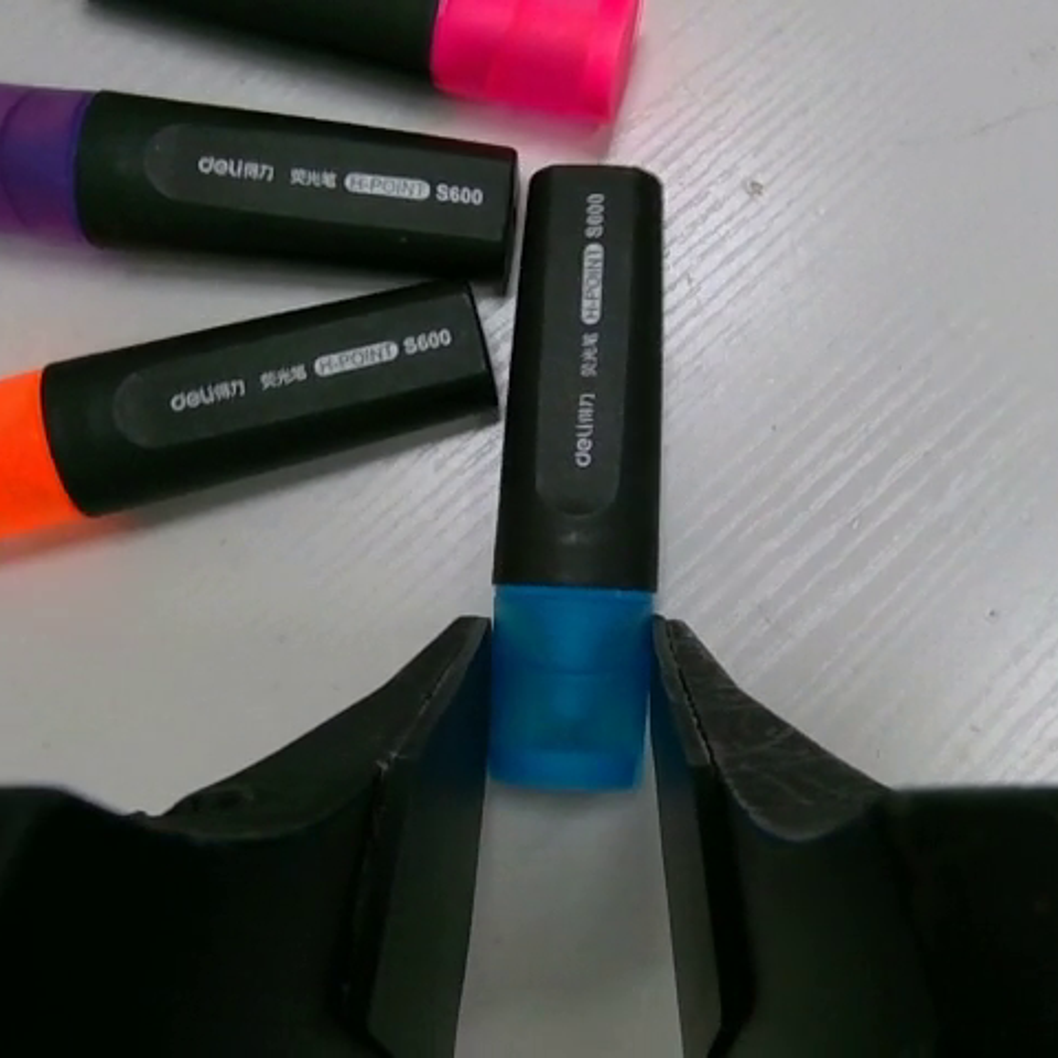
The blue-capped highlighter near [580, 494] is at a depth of 14 cm.
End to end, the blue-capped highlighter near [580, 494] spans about 10 cm.
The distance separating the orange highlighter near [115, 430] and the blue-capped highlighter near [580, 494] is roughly 8 cm.
